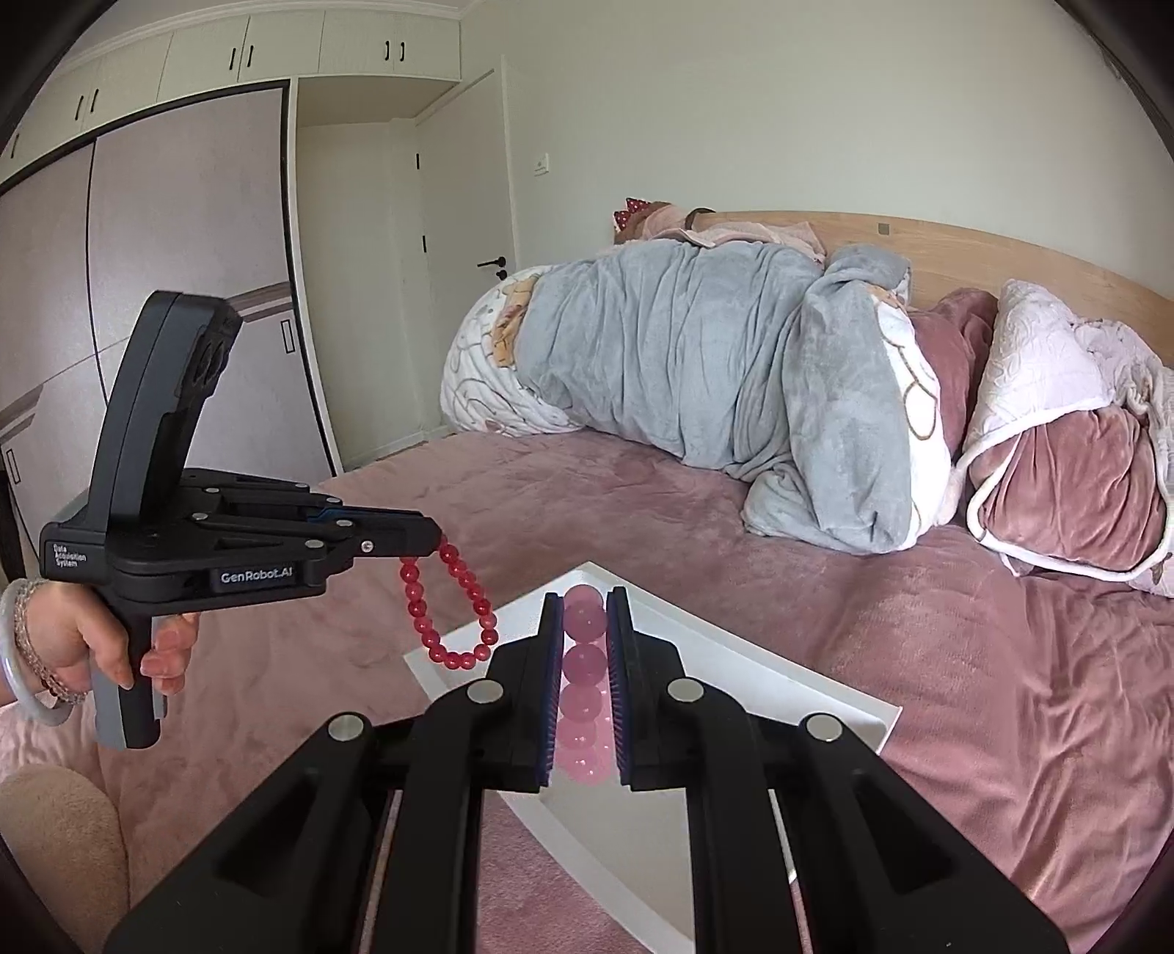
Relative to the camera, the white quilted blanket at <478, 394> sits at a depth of 38 in.
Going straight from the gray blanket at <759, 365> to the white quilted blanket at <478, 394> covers 24 in.
